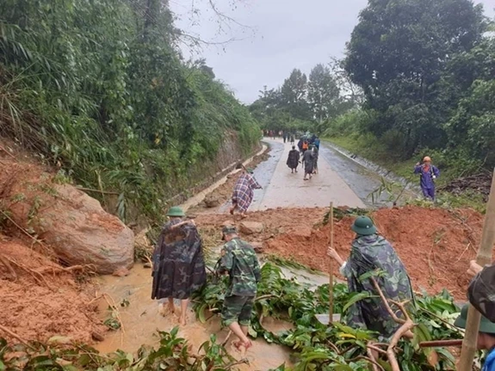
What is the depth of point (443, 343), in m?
3.04
